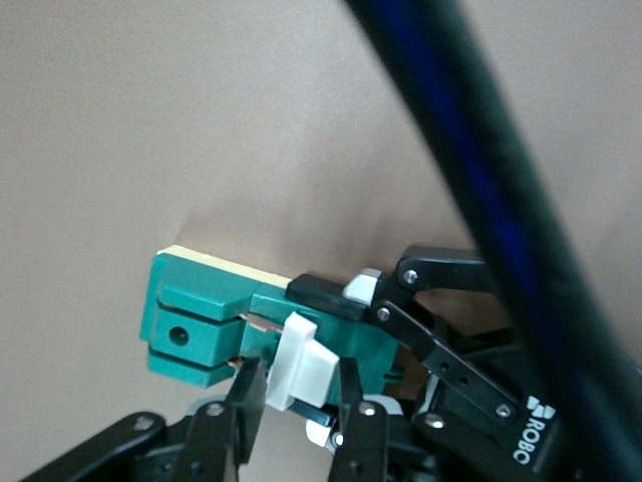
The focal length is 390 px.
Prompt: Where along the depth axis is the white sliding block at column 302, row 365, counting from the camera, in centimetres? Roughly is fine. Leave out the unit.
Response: 15

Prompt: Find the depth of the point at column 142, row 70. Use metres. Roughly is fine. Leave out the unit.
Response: 0.18

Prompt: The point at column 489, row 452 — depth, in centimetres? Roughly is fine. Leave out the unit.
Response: 10

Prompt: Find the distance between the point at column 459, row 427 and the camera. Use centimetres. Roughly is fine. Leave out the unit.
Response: 11

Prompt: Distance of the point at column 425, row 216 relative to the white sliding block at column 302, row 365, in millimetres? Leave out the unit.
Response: 87

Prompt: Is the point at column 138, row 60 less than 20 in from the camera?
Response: yes

